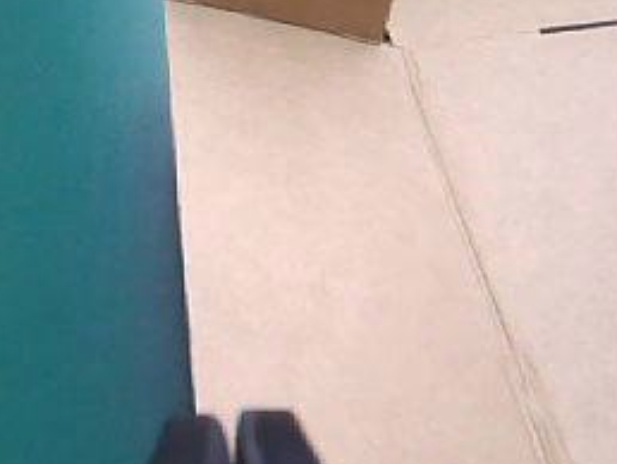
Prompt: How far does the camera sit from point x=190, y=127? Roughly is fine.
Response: 42 cm

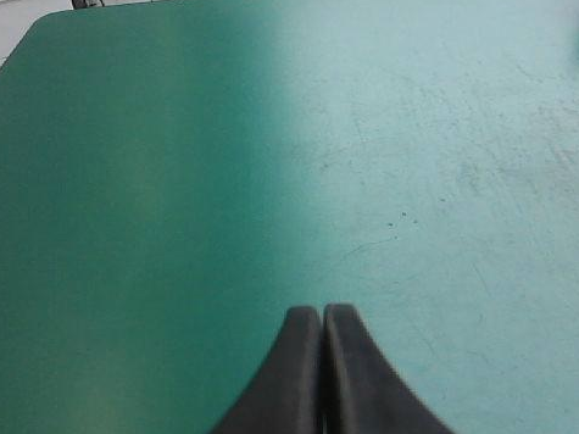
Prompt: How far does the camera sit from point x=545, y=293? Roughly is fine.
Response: 33 cm

